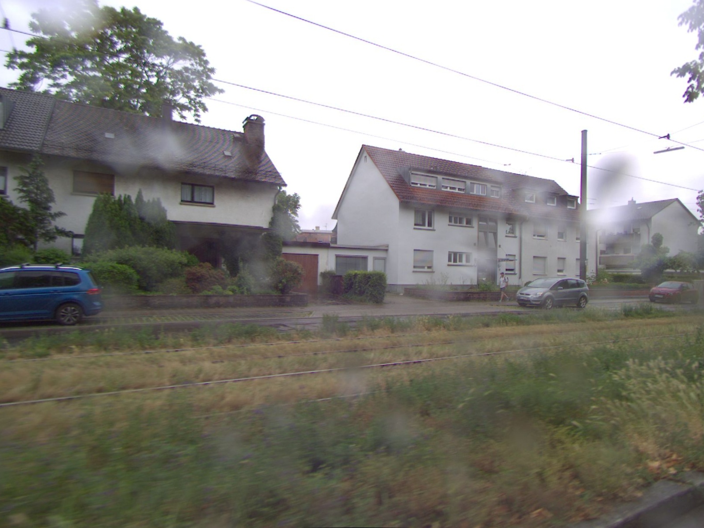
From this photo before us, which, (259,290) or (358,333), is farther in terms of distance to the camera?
(259,290)

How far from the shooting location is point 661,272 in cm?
4046

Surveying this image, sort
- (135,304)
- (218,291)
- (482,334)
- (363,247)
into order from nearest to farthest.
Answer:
1. (482,334)
2. (135,304)
3. (218,291)
4. (363,247)

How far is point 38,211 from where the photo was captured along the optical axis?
60.1 ft

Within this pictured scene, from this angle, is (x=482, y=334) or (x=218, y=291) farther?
(x=218, y=291)

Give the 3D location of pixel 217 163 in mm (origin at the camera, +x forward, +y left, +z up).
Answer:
(23551, 7268, 5189)

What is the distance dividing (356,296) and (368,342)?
13218 millimetres

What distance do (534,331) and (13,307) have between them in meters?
14.1

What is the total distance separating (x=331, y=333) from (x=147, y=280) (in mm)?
14598

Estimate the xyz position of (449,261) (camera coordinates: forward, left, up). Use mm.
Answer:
(31472, -7172, 191)

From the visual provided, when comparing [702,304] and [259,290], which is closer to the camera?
[259,290]

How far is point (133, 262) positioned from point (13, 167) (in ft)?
23.4

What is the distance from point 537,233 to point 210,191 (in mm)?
26511

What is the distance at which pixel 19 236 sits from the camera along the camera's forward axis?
1640cm

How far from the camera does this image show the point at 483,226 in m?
32.9

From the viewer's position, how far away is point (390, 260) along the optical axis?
1178 inches

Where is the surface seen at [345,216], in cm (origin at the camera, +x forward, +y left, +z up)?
(3575, 49, 377)

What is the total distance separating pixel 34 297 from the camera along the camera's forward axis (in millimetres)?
12236

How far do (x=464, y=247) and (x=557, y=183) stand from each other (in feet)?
57.7

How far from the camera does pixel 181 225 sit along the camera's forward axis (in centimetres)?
2252

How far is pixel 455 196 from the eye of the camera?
32.0 meters

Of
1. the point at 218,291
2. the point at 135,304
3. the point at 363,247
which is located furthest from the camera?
the point at 363,247

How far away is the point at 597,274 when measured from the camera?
37778 millimetres
